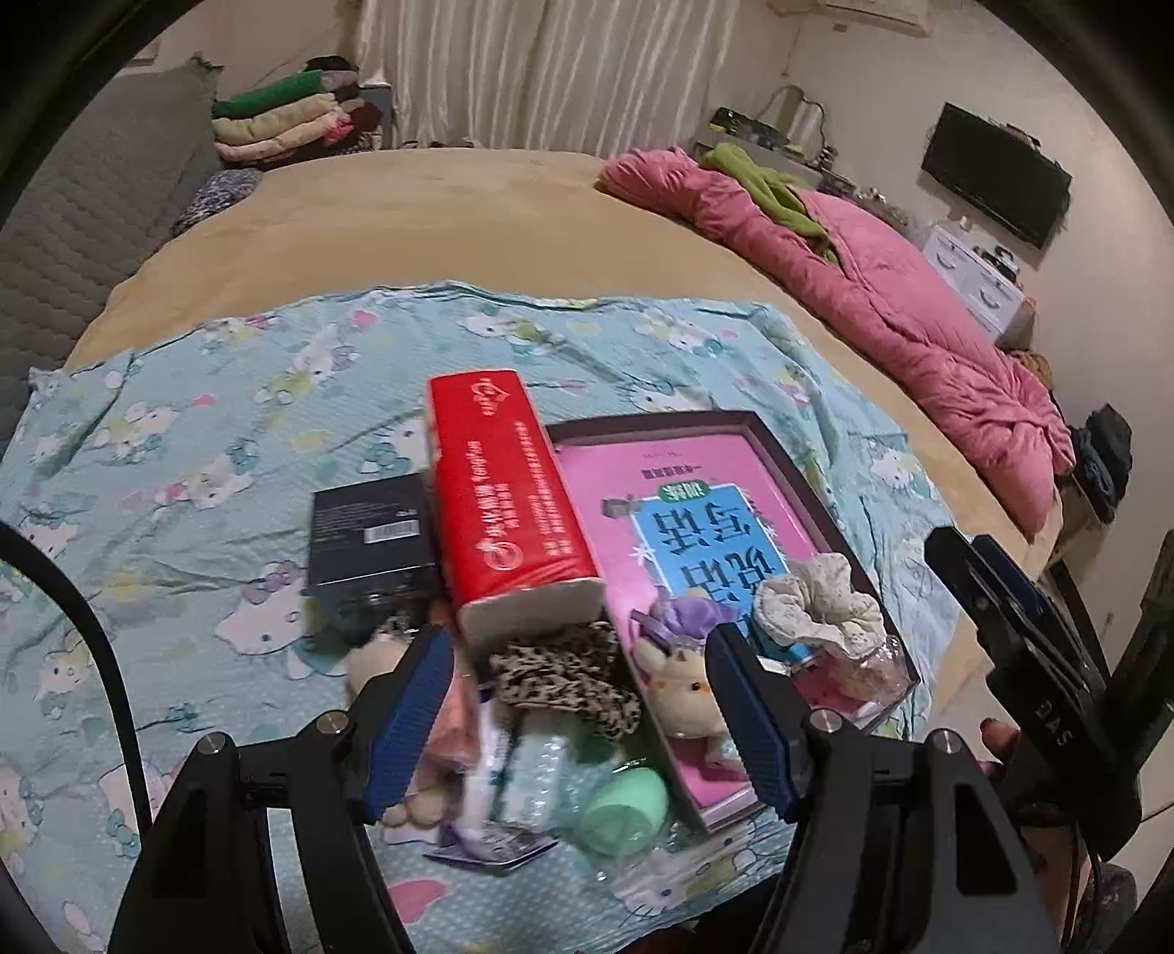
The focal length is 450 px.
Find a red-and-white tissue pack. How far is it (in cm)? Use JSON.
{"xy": [523, 574], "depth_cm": 20.6}
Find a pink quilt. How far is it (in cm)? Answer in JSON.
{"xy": [894, 310], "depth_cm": 64.7}
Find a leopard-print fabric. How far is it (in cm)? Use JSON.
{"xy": [564, 674], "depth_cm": 22.2}
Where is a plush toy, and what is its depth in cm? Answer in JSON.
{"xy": [682, 704], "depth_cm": 22.4}
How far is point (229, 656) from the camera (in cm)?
21.4
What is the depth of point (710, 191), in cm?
78.7
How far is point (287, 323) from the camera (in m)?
0.413
